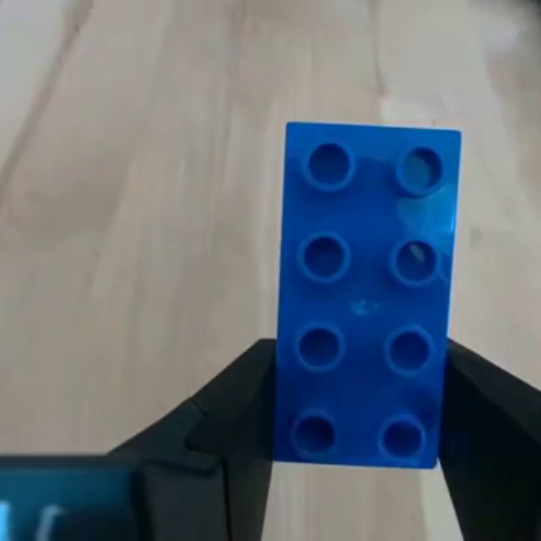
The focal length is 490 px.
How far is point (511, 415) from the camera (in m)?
0.068
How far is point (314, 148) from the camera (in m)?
0.090
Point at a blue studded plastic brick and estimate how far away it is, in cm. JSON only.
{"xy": [370, 190], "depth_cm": 9.0}
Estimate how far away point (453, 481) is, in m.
0.087
